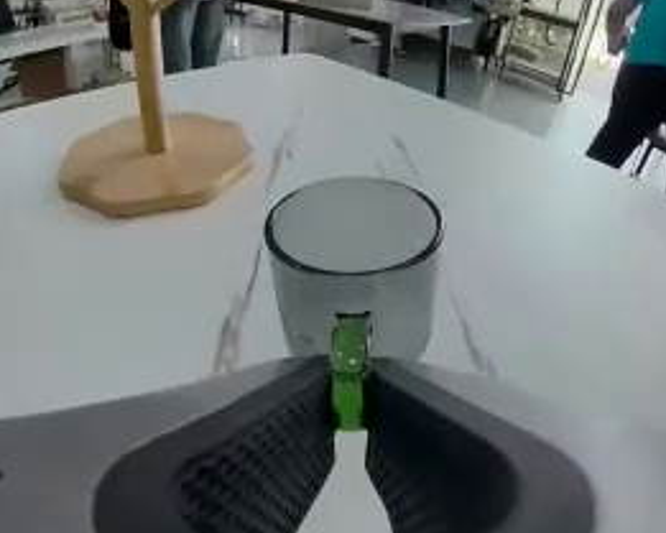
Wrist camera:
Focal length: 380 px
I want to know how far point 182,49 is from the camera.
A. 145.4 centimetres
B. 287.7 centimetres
A
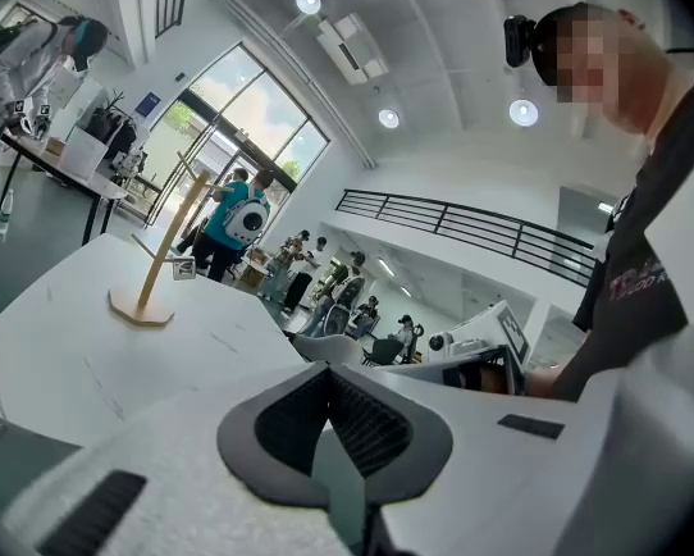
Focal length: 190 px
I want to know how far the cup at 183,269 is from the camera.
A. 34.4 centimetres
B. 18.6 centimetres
A
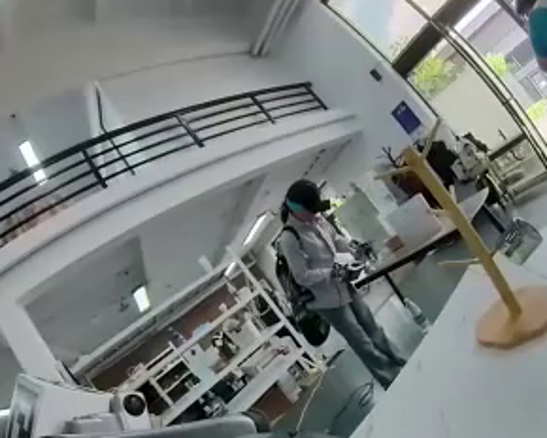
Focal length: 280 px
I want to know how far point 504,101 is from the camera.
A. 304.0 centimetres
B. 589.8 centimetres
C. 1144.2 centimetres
A
